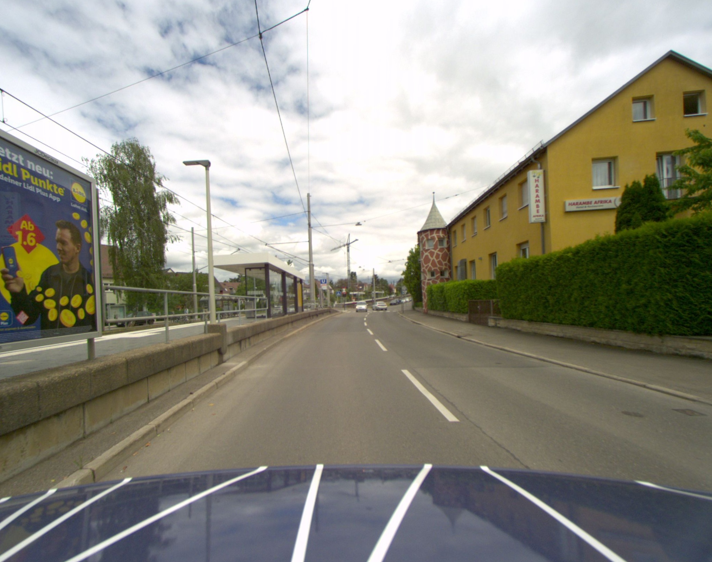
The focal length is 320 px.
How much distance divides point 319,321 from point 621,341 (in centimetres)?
1868

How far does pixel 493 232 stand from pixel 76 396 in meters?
23.7

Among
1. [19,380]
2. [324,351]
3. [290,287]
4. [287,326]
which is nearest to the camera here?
[19,380]

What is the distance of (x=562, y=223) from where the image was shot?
53.6 ft

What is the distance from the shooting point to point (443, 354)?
10070 millimetres

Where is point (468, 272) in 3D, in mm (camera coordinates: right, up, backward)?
(9028, 633, -27886)

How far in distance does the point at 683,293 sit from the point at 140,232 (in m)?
28.4

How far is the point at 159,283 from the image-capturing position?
2205cm

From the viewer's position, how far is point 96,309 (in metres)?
3.47

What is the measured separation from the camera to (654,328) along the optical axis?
317 inches

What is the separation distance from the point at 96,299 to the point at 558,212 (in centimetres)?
1817

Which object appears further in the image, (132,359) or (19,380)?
(132,359)

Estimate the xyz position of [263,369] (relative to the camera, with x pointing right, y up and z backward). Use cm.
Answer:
(-240, -225, -777)

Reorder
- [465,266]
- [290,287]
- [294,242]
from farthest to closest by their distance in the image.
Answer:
[294,242] → [465,266] → [290,287]

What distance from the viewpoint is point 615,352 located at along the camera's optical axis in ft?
30.3

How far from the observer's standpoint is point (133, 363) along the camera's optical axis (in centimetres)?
408

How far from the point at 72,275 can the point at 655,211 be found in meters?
16.1

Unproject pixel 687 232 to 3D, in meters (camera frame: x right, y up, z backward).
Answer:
(6.77, 0.96, -7.57)

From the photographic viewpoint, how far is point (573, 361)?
838cm

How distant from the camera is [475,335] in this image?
14360mm

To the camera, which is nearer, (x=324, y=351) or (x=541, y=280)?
(x=324, y=351)

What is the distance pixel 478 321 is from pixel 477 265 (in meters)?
7.64

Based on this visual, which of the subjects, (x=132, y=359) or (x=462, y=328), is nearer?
(x=132, y=359)
